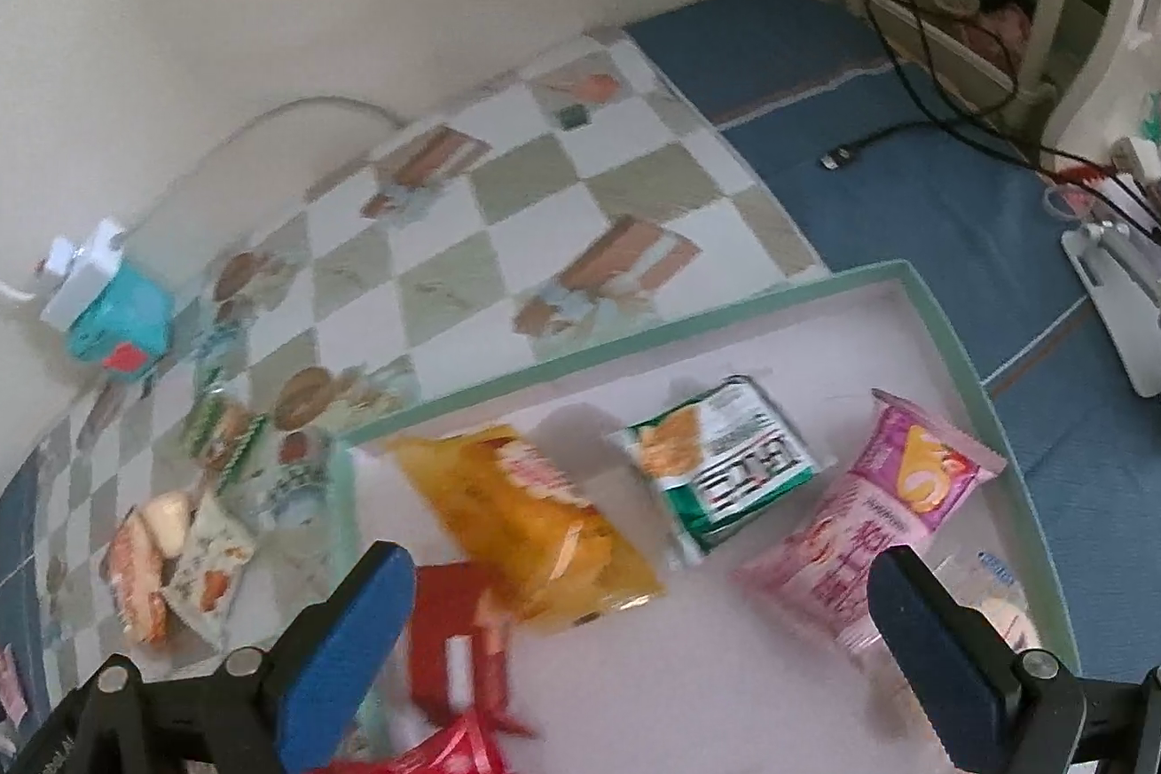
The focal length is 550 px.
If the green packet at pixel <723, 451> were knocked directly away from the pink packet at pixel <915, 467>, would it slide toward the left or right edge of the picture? left
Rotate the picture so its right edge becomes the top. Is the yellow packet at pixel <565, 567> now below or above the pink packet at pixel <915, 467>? below
